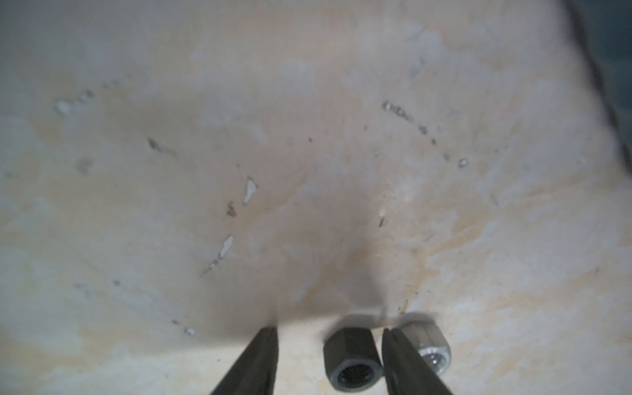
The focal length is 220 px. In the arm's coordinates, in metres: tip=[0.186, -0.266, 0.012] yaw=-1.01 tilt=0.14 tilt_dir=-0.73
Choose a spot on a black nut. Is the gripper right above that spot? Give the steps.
Black nut: at (352, 358)
Spot straight below the gripper: (323, 328)
Gap right in the image ≈ 0.009 m
Gap up in the image ≈ 0.000 m
Image right, in the arm's axes = (cos(yaw), sin(yaw)) = (cos(-1.01), sin(-1.01)) = (0.532, -0.847)
Image up, in the arm's axes = (-sin(yaw), cos(yaw)) = (0.847, 0.532)
Move = gap right * image right + gap up * image up = 0.009 * (0.532, -0.847) + 0.000 * (0.847, 0.532) = (0.005, -0.008) m
Goal = tip + move = (0.186, -0.266) + (0.005, -0.008) = (0.191, -0.274) m
Length of the move = sqrt(0.005^2 + (-0.008)^2) = 0.009 m
Lined up (within 0.02 m)? 0.009 < 0.02, so yes
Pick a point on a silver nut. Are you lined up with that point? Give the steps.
Silver nut: at (433, 348)
Spot straight below the gripper: (323, 328)
Gap right in the image ≈ 0.047 m
Gap up in the image ≈ -0.007 m
Image right, in the arm's axes = (cos(yaw), sin(yaw)) = (cos(-1.01), sin(-1.01)) = (0.532, -0.847)
Image up, in the arm's axes = (-sin(yaw), cos(yaw)) = (0.847, 0.532)
Move = gap right * image right + gap up * image up = 0.047 * (0.532, -0.847) + (-0.007) * (0.847, 0.532) = (0.019, -0.044) m
Goal = tip + move = (0.186, -0.266) + (0.019, -0.044) = (0.205, -0.310) m
Length of the move = sqrt(0.019^2 + (-0.044)^2) = 0.048 m
Lined up (within 0.02 m)? 0.048 >= 0.02, so no
